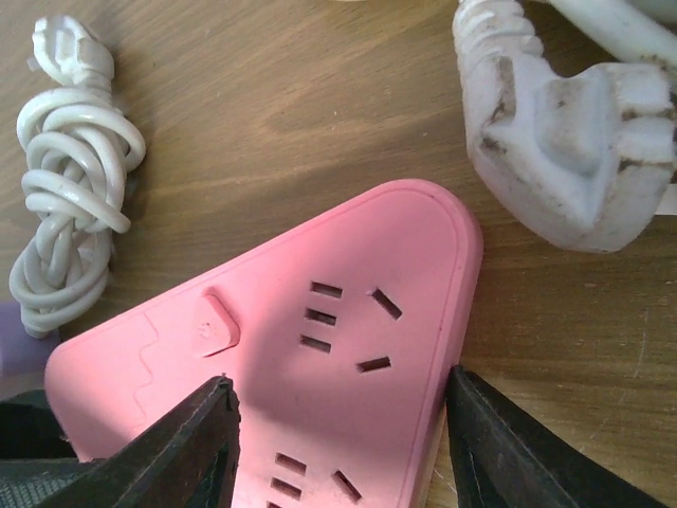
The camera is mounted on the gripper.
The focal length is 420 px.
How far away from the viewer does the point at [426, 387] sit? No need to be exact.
About 10 centimeters.
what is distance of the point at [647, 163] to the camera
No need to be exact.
About 6 centimeters.
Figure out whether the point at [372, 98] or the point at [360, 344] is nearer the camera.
The point at [360, 344].
